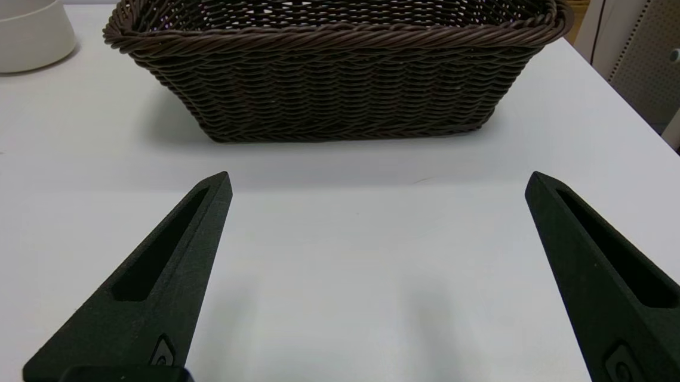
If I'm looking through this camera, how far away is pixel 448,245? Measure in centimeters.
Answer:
Around 23.6 centimeters.
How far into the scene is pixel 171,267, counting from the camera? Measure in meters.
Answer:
I'd estimate 0.089 meters.
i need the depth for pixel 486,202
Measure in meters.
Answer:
I'd estimate 0.262 meters.
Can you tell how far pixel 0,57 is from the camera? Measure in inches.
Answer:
15.7 inches or so.
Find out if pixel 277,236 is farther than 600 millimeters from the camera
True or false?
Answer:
false
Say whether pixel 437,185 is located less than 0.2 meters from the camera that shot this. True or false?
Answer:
false
